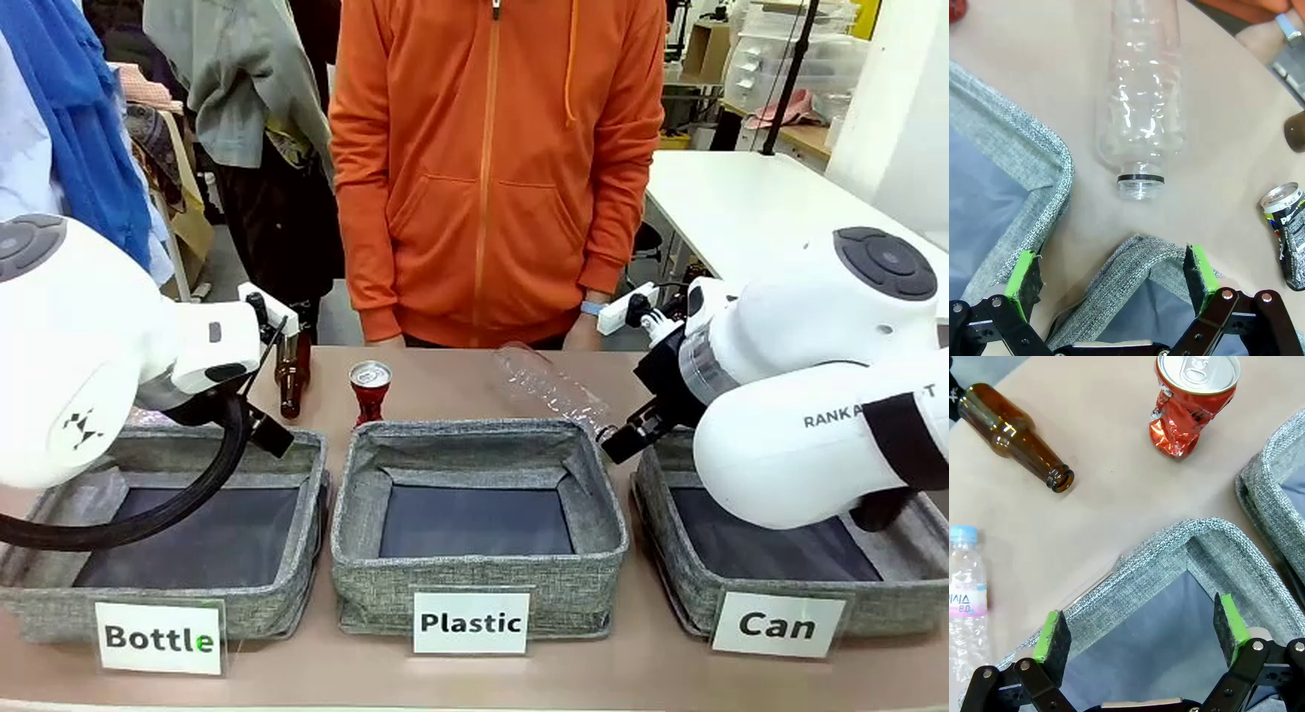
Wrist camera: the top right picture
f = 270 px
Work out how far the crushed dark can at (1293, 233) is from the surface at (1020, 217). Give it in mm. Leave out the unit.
293
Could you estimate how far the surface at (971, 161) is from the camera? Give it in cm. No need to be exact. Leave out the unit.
23
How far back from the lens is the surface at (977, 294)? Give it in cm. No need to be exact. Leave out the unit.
21
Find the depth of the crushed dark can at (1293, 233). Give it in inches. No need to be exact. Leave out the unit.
10
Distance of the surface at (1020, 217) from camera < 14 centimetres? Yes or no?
No.
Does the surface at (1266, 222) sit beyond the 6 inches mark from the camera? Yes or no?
Yes.
